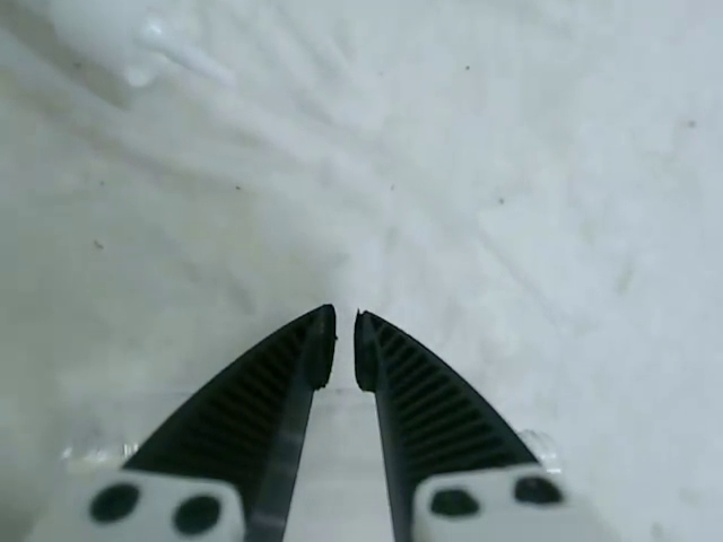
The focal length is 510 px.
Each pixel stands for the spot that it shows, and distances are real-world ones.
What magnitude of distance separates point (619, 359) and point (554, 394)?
2.6cm

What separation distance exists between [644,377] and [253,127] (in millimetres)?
156

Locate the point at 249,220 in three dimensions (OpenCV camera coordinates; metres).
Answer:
(-0.037, -0.016, 0.156)

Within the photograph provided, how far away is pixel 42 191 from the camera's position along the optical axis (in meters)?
0.148

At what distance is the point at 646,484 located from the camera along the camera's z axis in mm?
184

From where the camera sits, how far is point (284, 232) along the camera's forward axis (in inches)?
6.23

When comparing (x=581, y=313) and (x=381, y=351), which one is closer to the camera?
(x=381, y=351)

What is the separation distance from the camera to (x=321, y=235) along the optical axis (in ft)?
0.524

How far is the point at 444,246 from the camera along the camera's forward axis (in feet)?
0.547

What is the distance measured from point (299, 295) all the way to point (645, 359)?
12.2 cm

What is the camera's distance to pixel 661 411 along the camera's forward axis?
0.595 ft

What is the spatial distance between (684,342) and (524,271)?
0.064m

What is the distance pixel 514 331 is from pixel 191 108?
12.4 cm

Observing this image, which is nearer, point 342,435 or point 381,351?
point 381,351

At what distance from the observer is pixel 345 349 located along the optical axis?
0.165m

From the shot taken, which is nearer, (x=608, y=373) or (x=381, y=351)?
(x=381, y=351)

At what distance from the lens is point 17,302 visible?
0.151 meters

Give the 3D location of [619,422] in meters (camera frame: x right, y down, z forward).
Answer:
(0.087, 0.053, 0.180)

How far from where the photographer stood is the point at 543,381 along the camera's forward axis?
176 mm

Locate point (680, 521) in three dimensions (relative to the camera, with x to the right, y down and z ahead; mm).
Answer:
(116, 94, 190)

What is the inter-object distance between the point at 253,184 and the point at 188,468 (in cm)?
9.2
